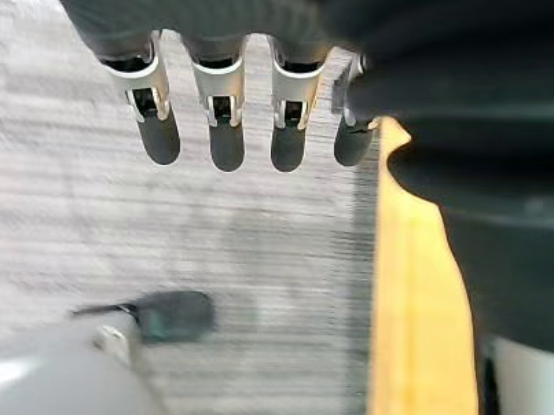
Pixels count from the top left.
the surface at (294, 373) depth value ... 56 cm.
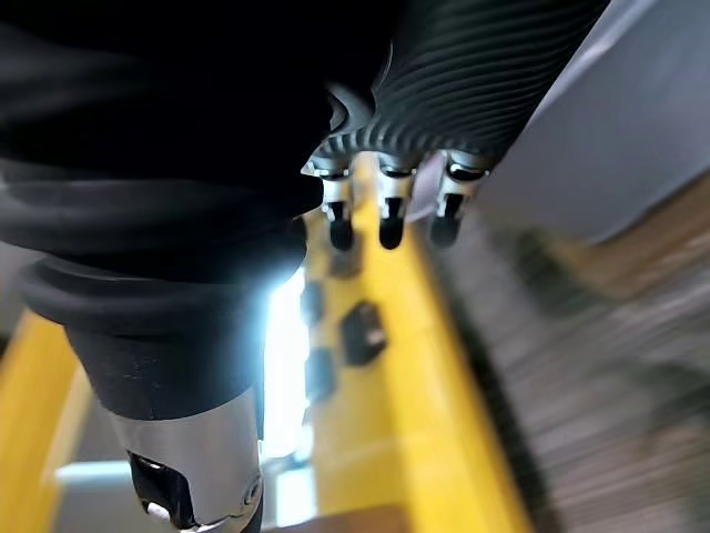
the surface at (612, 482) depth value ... 51 cm.
